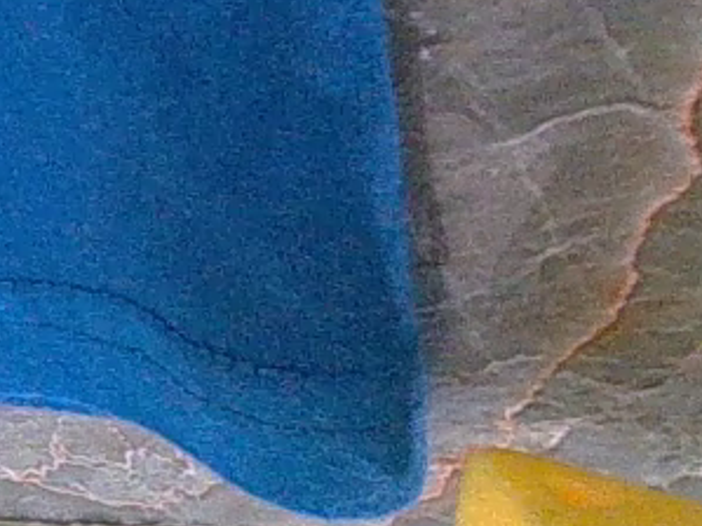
| the spot at pixel (243,15) z-depth | 85 millimeters |
| straight-line distance the spot at pixel (520,346) to the spot at pixel (27,311) | 61 millimeters |
| measured depth of the spot at pixel (102,163) | 100 millimeters |
| 3D dist the spot at pixel (628,172) to the spot at pixel (243,15) | 39 millimeters |
| camera range to the spot at pixel (520,346) | 105 millimeters |
| the spot at pixel (306,405) observed depth | 114 millimeters |
| depth of the spot at pixel (27,311) | 117 millimeters |
| lens-to-spot at pixel (667,430) distance | 108 millimeters |
